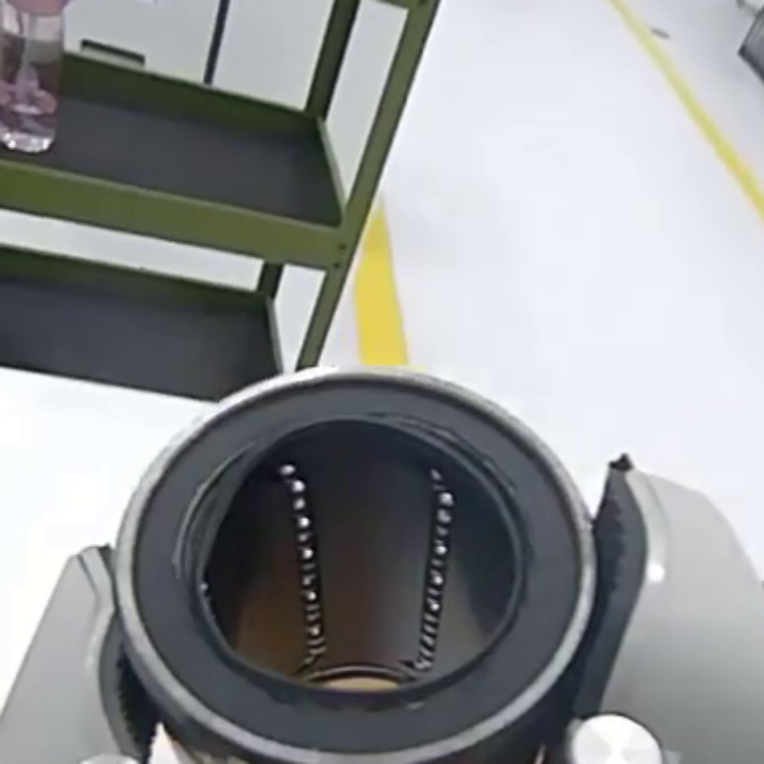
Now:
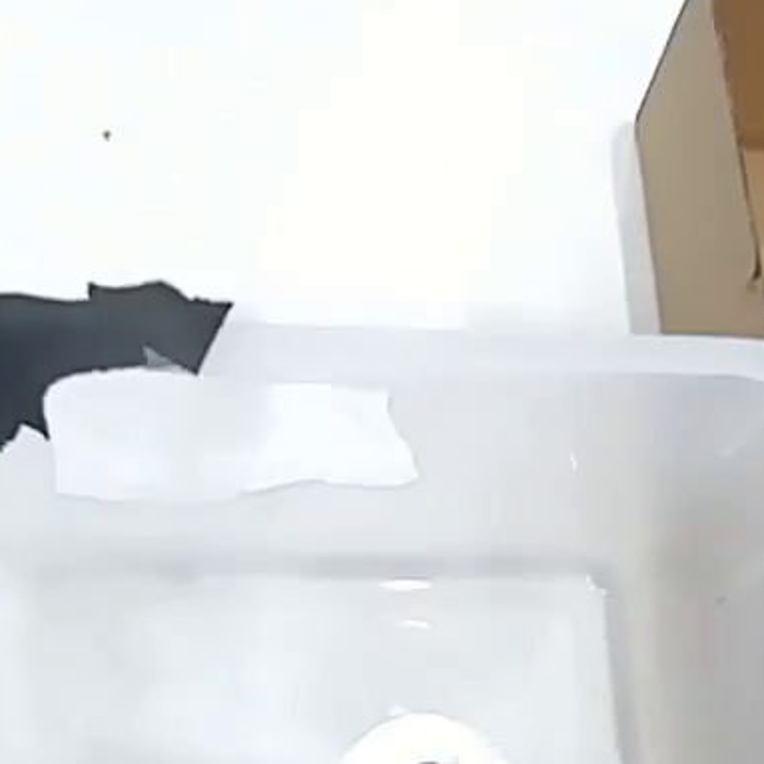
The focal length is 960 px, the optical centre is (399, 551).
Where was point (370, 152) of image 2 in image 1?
hidden
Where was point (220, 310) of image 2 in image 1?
out of view
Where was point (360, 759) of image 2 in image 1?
out of view
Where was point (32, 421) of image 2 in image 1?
out of view
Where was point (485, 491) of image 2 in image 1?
out of view
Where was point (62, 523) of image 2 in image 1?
out of view
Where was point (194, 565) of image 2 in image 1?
out of view
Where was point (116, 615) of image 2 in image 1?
out of view
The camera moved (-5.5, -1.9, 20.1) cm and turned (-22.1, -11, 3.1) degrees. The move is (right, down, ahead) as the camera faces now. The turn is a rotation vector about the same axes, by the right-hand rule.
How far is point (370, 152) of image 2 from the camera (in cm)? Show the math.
Same point in image 1: hidden, so can't triangulate
Depth by eye ≈ 30.5 cm
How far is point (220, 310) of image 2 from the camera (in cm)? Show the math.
Same point in image 1: out of view, so can't triangulate
Depth by eye ≈ 16.2 cm
